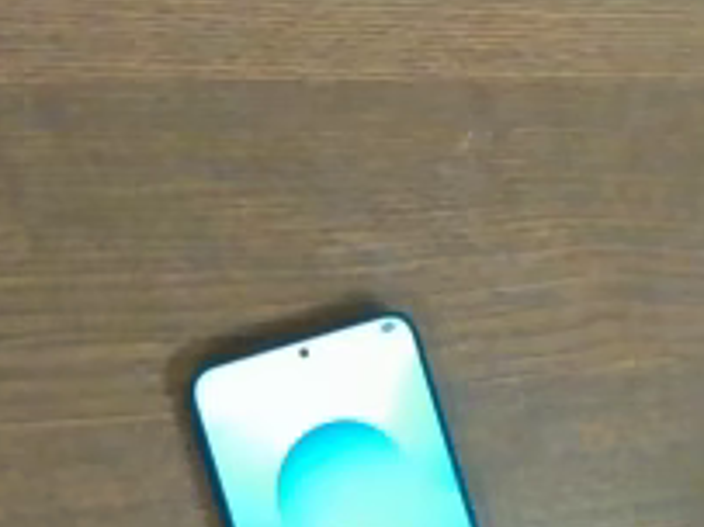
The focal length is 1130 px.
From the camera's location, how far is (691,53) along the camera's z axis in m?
0.426

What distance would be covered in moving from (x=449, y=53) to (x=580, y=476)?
6.09 inches

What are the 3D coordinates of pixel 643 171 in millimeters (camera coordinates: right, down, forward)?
(108, -34, 411)

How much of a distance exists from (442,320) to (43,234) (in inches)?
5.07

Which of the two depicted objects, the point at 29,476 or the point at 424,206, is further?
the point at 424,206

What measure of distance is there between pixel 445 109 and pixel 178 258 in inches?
4.19

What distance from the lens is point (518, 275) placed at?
38.9 centimetres

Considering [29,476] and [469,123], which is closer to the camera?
[29,476]

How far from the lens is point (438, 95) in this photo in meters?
0.394

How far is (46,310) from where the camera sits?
34.6cm

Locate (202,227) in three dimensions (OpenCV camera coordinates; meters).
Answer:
(-0.046, -0.011, 0.363)

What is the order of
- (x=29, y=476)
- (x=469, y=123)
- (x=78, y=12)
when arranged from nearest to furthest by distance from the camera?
(x=29, y=476)
(x=78, y=12)
(x=469, y=123)

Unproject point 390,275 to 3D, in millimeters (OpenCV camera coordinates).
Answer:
(14, 4, 377)

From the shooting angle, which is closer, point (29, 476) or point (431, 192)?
point (29, 476)

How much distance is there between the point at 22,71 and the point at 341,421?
0.474 feet

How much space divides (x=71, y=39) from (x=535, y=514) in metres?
0.214

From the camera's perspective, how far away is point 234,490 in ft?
1.122

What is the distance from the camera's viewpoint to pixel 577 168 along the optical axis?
0.404 metres

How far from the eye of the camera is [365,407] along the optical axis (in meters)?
0.355

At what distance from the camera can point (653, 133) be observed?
1.363 ft

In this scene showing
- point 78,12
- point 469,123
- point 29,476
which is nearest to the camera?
point 29,476

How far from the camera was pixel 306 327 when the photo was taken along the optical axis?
1.201ft
